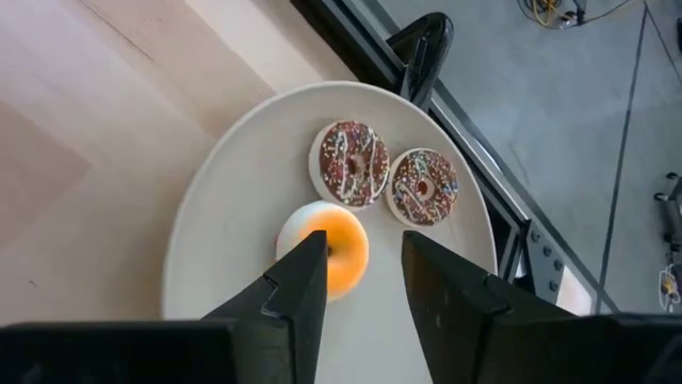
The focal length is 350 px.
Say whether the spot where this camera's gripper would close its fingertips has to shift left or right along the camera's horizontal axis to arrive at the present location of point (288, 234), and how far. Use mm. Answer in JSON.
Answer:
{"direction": "left", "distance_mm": 35}

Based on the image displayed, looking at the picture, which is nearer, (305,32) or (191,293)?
(191,293)

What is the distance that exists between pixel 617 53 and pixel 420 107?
3909 mm

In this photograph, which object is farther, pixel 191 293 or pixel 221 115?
pixel 221 115

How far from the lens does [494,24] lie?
201.3 cm

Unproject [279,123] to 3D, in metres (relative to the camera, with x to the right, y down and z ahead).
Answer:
(-0.029, -0.032, 0.169)

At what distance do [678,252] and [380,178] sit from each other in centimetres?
421.5

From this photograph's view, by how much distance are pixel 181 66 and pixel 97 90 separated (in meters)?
0.037

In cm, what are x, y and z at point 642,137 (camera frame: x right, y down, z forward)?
(275.1, -47.7, 311.3)

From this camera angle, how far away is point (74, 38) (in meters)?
0.141

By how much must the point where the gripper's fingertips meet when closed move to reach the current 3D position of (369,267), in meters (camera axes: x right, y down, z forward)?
(0.006, 0.025, 0.087)

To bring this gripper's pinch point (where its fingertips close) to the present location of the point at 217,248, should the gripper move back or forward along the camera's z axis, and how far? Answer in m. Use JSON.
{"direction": "forward", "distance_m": 0.042}

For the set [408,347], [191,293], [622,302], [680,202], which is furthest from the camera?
[680,202]

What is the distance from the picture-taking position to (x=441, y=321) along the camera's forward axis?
3.22 inches

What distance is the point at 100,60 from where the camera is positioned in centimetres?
14.6

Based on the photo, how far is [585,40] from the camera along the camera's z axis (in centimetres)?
271.1

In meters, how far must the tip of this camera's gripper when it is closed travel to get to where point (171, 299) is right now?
0.074

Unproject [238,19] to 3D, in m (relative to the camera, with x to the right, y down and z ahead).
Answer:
(-0.054, -0.090, 0.183)

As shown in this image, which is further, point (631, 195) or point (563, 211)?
point (631, 195)

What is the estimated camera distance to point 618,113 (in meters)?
2.901

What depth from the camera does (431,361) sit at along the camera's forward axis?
0.092 meters

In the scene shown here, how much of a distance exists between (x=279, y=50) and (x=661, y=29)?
5381mm

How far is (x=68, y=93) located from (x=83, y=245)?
6.1 cm

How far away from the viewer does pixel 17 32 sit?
0.433 feet

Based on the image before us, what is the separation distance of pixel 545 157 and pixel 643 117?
6.426ft

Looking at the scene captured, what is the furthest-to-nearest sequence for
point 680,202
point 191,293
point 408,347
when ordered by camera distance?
point 680,202 > point 408,347 > point 191,293

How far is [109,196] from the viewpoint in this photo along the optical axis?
0.140 metres
